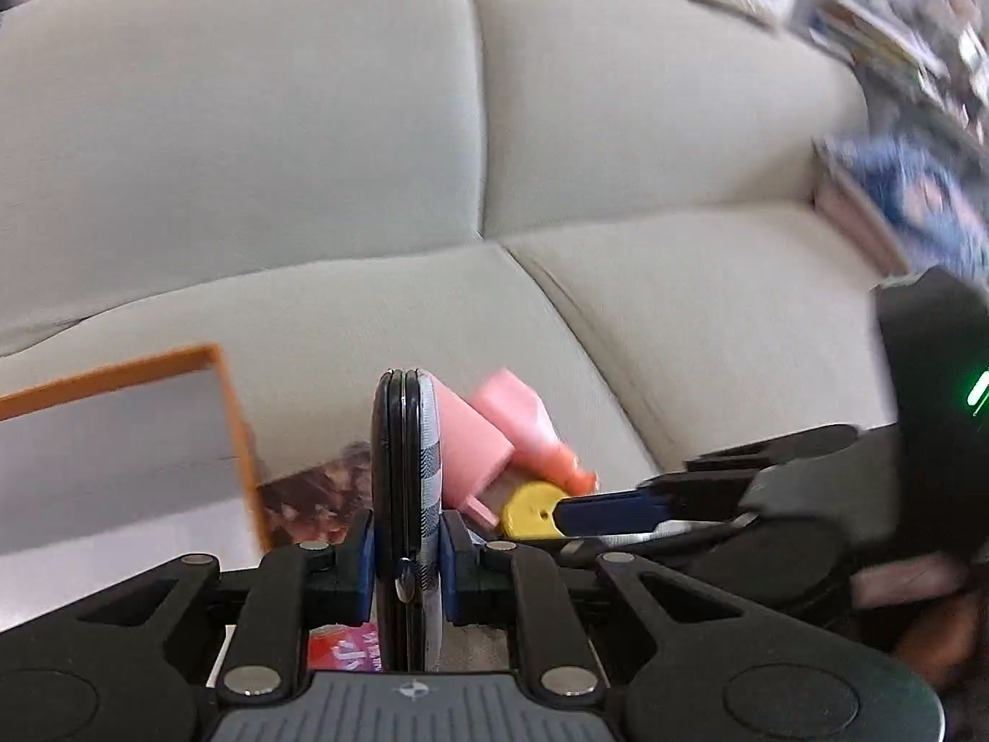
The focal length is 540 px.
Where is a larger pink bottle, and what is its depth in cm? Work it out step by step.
Location: (501, 399)
Edges: (513, 454), (552, 426)
Apparent span = √((552 - 513)² + (454 - 426)²) = 48 px
Actual span ≈ 3.0 cm
Distance = focal length · actual span / apparent span = 540 · 3.0 / 48 = 33.8 cm
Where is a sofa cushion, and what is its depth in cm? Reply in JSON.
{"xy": [307, 337], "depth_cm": 39.3}
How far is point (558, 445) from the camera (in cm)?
32.1
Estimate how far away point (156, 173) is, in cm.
34.9
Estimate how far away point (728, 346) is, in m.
0.429
